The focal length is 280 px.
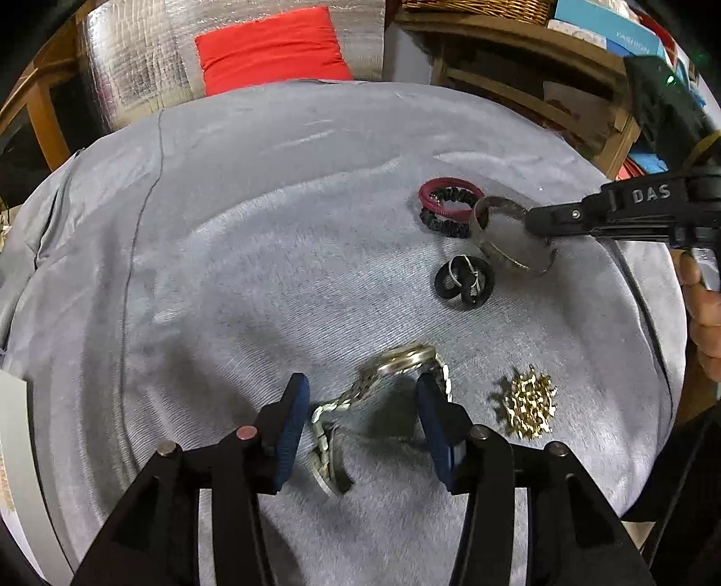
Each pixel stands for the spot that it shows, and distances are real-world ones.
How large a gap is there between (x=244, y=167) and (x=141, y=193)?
174 mm

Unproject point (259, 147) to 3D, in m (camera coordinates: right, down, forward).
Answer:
(-0.125, -0.204, 0.288)

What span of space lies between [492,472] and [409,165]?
24.7 centimetres

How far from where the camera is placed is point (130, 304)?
0.546 feet

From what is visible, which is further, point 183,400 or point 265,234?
point 265,234

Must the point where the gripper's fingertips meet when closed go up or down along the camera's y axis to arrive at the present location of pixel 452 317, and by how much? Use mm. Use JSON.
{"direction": "up", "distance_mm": 31}

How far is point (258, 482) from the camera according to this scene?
66 millimetres

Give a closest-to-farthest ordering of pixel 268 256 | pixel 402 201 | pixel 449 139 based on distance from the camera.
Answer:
pixel 268 256, pixel 402 201, pixel 449 139

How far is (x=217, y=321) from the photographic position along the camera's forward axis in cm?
15.5

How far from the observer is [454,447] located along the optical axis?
71mm

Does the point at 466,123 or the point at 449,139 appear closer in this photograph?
the point at 449,139

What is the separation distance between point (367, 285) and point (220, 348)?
0.094 m

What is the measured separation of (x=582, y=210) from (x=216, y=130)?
1.728 ft

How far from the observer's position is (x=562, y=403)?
0.120 m

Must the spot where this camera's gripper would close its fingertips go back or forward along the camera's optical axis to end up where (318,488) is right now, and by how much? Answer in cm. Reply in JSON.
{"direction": "back", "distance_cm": 2.6}

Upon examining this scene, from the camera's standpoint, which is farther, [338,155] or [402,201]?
[338,155]

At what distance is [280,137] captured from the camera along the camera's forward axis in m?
0.301

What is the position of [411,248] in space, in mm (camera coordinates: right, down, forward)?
(34, -41, 177)

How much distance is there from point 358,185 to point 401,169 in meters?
0.047

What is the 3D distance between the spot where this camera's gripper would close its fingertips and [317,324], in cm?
4.0

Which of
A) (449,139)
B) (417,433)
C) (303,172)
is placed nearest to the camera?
(417,433)

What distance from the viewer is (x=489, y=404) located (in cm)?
12.4

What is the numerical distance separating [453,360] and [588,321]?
115 mm

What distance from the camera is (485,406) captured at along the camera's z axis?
0.404 feet

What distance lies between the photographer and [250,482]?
5.9 cm

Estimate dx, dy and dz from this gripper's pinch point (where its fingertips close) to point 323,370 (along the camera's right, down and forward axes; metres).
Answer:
(-0.018, -0.004, 0.005)

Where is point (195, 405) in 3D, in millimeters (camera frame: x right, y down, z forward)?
(-87, 51, 123)
